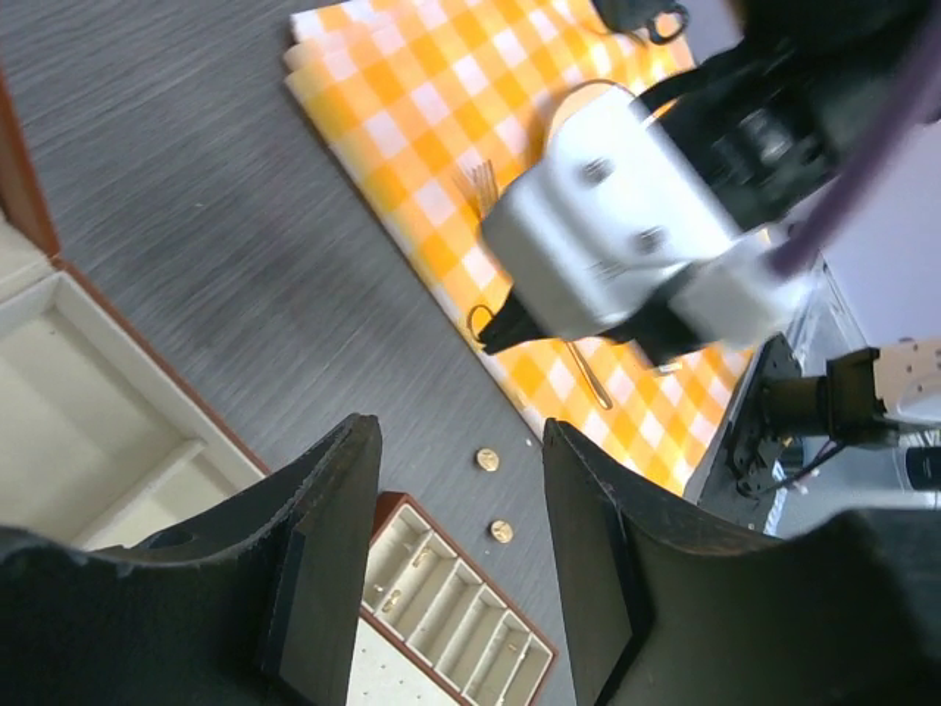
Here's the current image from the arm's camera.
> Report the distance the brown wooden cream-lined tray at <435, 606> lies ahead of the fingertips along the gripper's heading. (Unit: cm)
2.0cm.
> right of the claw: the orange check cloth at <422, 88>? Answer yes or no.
No.
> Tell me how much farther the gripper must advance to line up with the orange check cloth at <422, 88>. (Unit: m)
0.306m.
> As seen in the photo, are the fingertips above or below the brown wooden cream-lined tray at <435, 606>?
Above.
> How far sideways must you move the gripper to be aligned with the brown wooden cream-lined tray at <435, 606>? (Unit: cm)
1.7cm left.
